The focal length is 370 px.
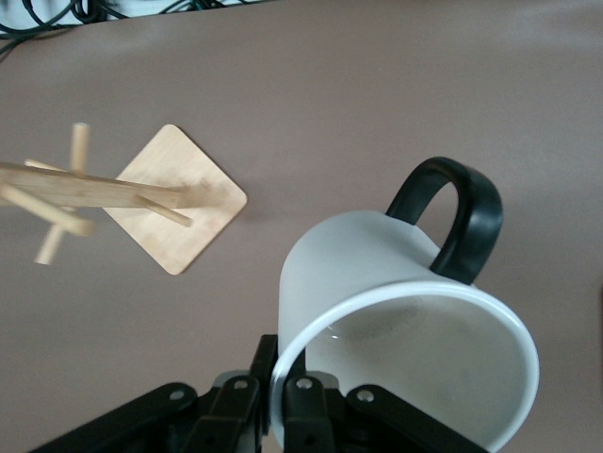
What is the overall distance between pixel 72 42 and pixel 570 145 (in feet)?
2.376

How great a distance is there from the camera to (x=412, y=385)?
188 mm

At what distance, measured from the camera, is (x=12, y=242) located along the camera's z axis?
1.782 ft

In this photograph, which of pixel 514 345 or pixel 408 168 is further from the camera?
pixel 408 168

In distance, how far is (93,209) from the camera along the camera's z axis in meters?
0.536

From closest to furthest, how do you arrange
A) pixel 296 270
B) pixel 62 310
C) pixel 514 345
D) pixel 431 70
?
pixel 514 345 < pixel 296 270 < pixel 431 70 < pixel 62 310

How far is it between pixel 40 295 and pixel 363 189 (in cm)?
50.7

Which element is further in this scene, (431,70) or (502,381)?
(431,70)

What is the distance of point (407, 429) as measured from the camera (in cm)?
9.6

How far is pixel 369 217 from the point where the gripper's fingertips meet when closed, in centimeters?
7.9

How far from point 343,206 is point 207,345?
0.940 ft

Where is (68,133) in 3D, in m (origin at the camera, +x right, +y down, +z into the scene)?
(-0.346, -0.142, 0.531)

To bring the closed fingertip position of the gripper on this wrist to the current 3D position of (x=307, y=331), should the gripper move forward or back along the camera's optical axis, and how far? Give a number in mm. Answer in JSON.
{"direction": "back", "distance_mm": 44}

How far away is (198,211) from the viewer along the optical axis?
0.522 metres

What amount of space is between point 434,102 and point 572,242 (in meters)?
0.278

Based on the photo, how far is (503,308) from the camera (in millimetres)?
121

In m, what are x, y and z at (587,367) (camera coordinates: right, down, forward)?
(0.407, 0.197, 0.522)

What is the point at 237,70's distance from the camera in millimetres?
517

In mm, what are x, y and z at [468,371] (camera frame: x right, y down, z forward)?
(73, 63, 162)

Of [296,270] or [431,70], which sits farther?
[431,70]

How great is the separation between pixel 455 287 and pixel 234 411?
77 millimetres

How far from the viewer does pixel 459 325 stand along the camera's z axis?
171 millimetres

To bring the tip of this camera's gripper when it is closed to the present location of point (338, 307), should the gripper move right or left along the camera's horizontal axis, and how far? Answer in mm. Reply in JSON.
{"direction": "right", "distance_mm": 21}

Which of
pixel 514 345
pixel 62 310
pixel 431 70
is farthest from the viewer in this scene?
pixel 62 310

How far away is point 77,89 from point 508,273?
2.219 feet

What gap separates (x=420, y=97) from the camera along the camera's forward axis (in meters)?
0.510

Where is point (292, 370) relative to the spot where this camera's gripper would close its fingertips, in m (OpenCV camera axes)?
(0.006, -0.012, -0.034)
